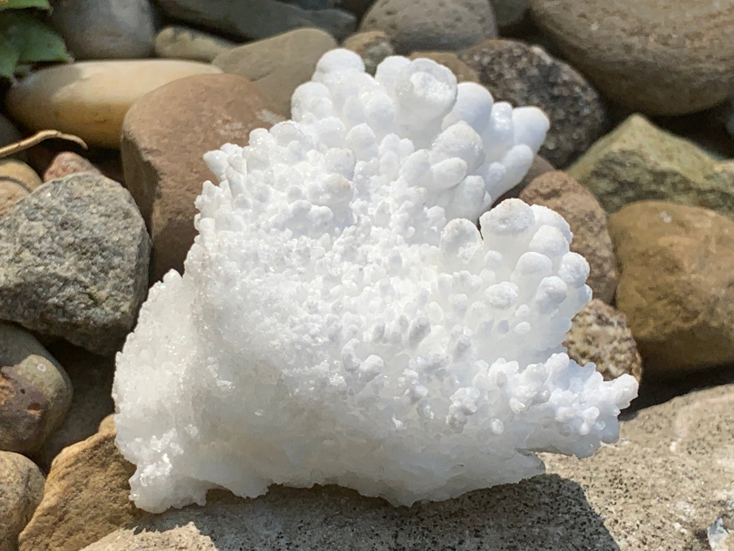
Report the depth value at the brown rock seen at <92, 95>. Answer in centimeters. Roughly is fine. About 23 centimeters.
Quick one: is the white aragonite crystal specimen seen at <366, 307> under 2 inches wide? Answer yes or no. No.
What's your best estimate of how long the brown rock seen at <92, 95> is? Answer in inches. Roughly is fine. About 2 inches.
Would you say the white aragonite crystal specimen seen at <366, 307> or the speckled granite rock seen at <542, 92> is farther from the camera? The speckled granite rock.
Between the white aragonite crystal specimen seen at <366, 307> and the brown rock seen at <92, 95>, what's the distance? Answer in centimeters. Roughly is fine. About 10 centimeters.
